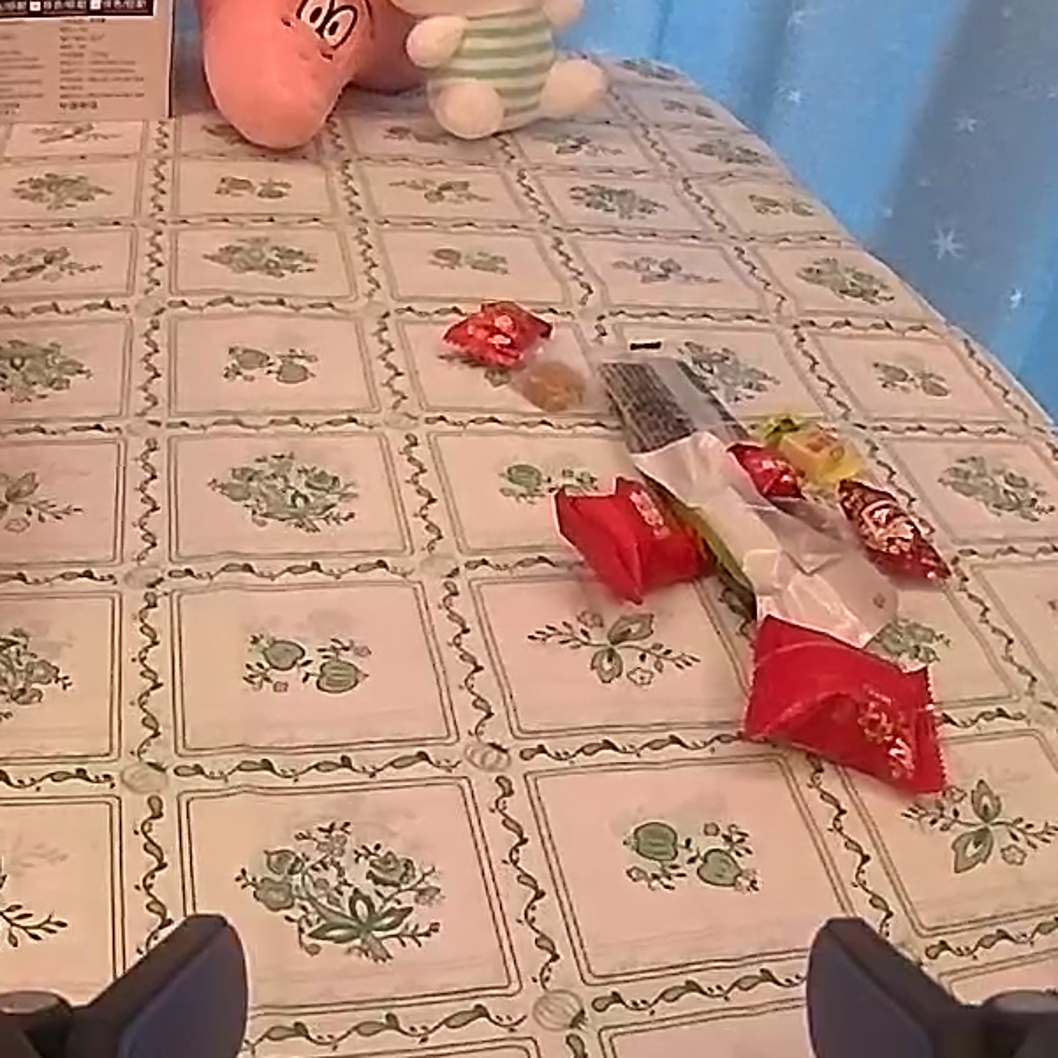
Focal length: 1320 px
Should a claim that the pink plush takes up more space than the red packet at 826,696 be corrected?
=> No
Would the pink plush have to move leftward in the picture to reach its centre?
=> No
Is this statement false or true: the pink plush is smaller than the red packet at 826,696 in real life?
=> False
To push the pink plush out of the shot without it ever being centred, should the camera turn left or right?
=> Right
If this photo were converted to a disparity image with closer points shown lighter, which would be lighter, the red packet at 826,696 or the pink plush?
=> The red packet
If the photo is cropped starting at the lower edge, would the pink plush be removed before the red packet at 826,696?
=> No
